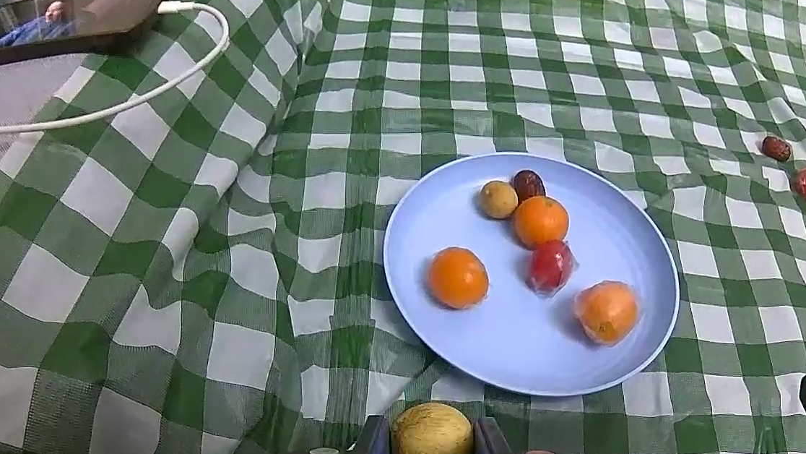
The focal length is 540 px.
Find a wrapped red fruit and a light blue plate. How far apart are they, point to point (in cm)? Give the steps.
Wrapped red fruit: pixel (551, 264), depth: about 33.9 cm
Light blue plate: pixel (594, 351), depth: about 33.1 cm
Offset across the image: about 6.2 cm
Depth offset = 33.9 - 33.1 = 0.8 cm
Straight-line distance = sqrt(offset across the image^2 + depth offset^2) = sqrt(6.2^2 + 0.8^2) = 6.3 cm
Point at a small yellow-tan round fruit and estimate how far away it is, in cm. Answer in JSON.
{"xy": [432, 444], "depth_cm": 12.5}
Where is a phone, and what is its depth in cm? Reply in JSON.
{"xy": [61, 22], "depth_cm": 24.5}
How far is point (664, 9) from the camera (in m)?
0.559
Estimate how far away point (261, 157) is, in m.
0.399
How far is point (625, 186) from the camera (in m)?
0.427
